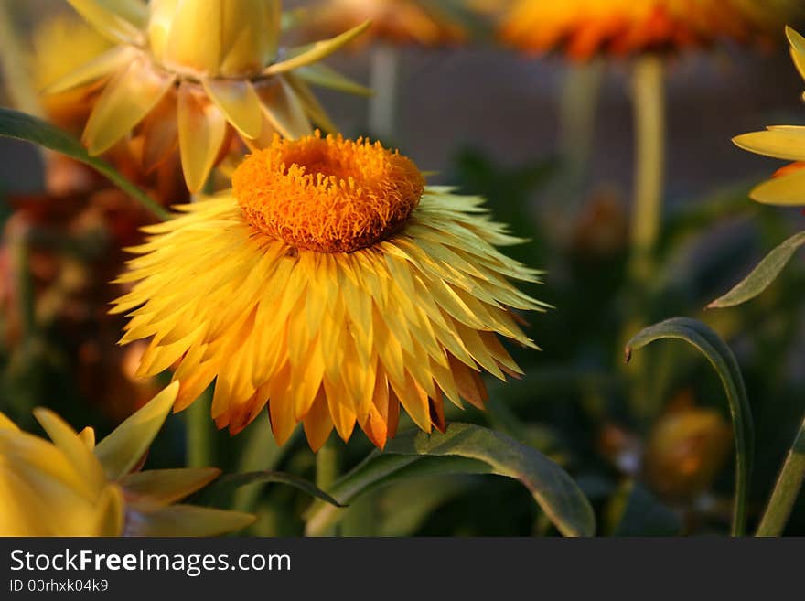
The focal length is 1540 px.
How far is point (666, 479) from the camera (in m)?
0.268
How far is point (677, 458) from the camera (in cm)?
26.4
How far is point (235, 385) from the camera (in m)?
0.170
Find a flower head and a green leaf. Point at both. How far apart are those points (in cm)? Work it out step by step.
Flower head: at (329, 294), depth ≈ 17.3 cm
Green leaf: at (463, 459), depth ≈ 17.9 cm
Gap across the image ≈ 2.5 cm
Depth gap = 17.9 - 17.3 = 0.6 cm
Straight-line distance = sqrt(gap across the image^2 + depth gap^2) = sqrt(2.5^2 + 0.6^2) = 2.6 cm
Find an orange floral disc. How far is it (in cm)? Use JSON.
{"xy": [327, 192], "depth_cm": 17.8}
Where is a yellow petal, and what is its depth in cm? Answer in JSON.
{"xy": [188, 521], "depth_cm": 16.1}
